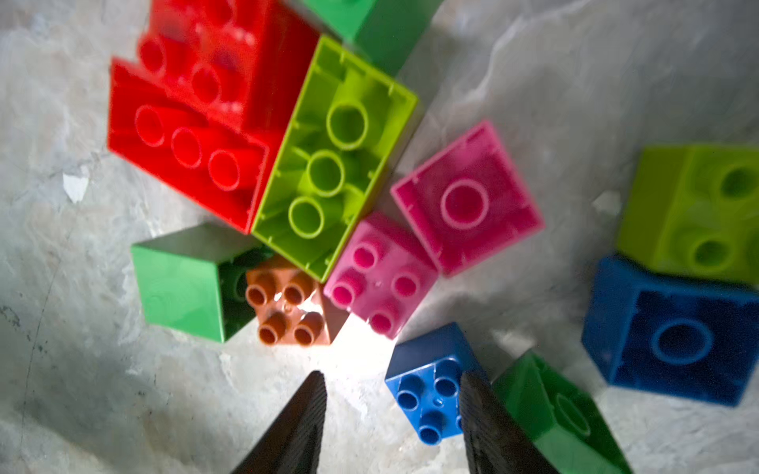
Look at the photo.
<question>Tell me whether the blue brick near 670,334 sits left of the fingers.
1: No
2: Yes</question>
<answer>1</answer>
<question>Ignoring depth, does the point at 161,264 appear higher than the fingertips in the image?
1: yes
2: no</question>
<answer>1</answer>
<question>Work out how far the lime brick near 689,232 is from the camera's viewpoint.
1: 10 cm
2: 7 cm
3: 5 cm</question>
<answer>2</answer>
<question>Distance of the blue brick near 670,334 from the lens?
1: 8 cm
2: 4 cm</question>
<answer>1</answer>
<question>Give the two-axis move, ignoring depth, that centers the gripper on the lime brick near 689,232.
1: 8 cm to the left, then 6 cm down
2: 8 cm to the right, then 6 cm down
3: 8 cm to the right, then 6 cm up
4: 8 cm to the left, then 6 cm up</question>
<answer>3</answer>
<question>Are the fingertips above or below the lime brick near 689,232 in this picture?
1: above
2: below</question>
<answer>2</answer>
